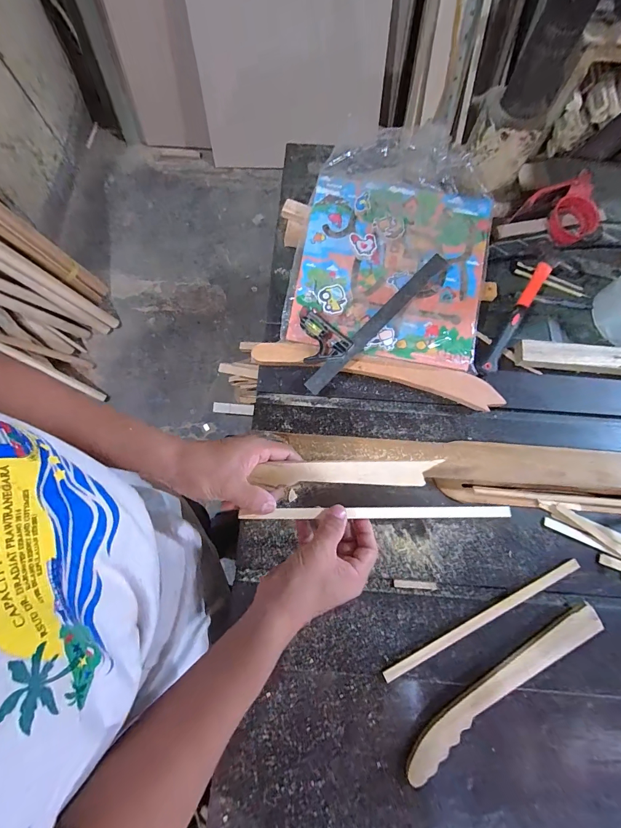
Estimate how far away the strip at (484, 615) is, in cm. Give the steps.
Edge pixels: (383, 678), (577, 562)
Actual size ≈ 30.7 cm
Size in the image = √((577 − 383)² + (678 − 562)²) = 226 px
Focal length ≈ 350 px
Distance from the camera = focal length × actual size ÷ size in the image = 350 × 30.7 ÷ 226 = 47.5 cm
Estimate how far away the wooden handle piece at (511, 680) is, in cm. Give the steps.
Edge pixels: (406, 772), (593, 608)
Actual size ≈ 32.2 cm
Size in the image = √((593 − 406)² + (772 − 608)²) = 249 px
Distance from the camera = focal length × actual size ÷ size in the image = 350 × 32.2 ÷ 249 = 45.3 cm
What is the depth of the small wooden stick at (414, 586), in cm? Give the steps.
Edge pixels: (392, 583), (437, 586)
Actual size ≈ 6.4 cm
Size in the image = √((437 − 392)² + (586 − 583)²) = 45 px
Distance from the camera = focal length × actual size ÷ size in the image = 350 × 6.4 ÷ 45 = 49.8 cm
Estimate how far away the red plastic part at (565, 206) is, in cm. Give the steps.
Edge pixels: (512, 220), (593, 188)
Actual size ≈ 15.3 cm
Size in the image = √((593 − 512)² + (220 − 188)²) = 87 px
Distance from the camera = focal length × actual size ÷ size in the image = 350 × 15.3 ÷ 87 = 61.6 cm
